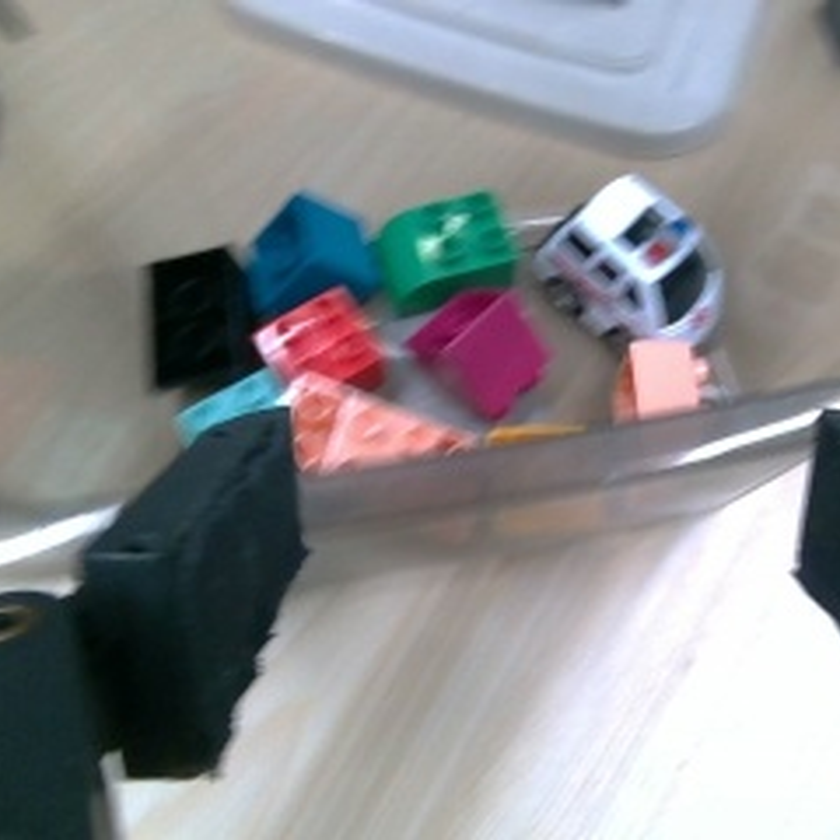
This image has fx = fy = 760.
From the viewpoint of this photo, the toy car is 25.0cm away.
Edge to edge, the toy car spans 6.4cm.
